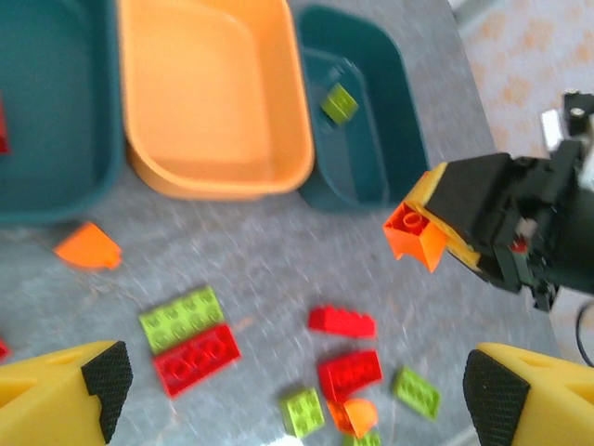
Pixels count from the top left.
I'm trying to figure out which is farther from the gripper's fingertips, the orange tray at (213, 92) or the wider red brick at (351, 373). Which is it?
The orange tray

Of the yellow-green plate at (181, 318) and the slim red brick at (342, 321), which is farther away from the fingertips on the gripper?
The slim red brick

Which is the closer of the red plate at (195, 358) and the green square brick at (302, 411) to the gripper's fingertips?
The red plate

